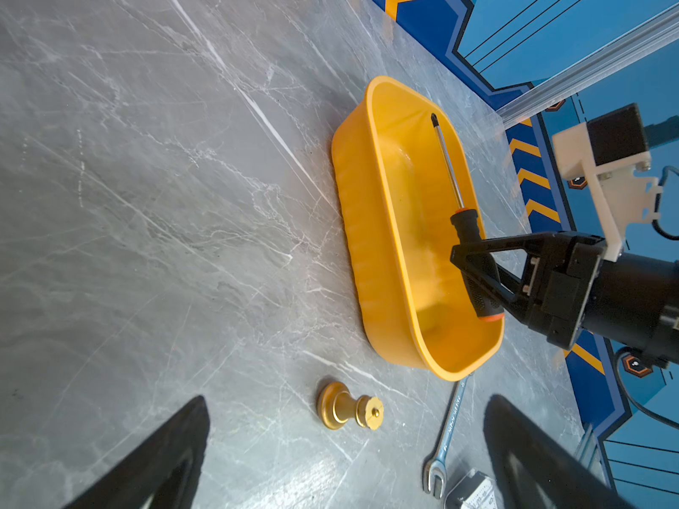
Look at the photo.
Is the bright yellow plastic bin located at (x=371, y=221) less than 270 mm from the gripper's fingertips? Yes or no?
Yes

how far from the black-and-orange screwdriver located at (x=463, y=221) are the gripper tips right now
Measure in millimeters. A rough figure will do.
220 mm

